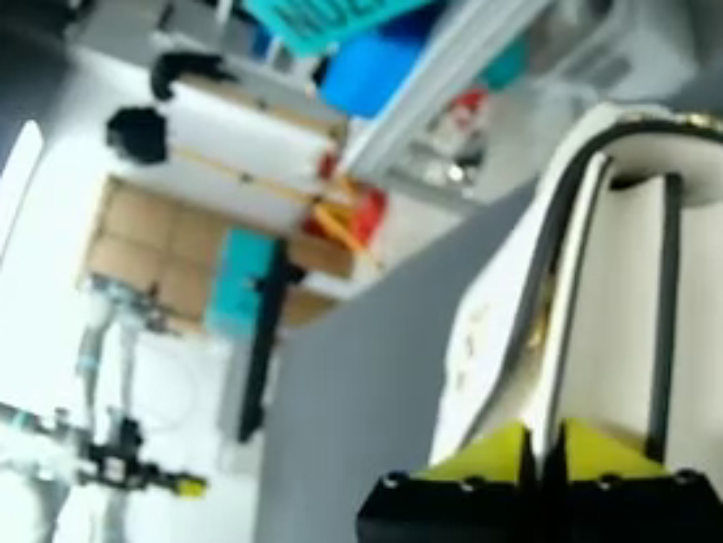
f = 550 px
nearest to cam (the spot at (335,92)|the spot at (163,50)): The spot at (335,92).
measured depth of the spot at (105,74): 12.0 ft.
the spot at (197,66) depth from viewpoint: 11.3 ft.
camera distance the spot at (173,95) minus the spot at (249,309): 5.7 ft.
distance from camera to the spot at (181,275): 11.6 ft.
true distance the spot at (197,66) to the spot at (173,95): 0.9 ft.
range the spot at (163,50) to the spot at (249,309): 8.8 ft.
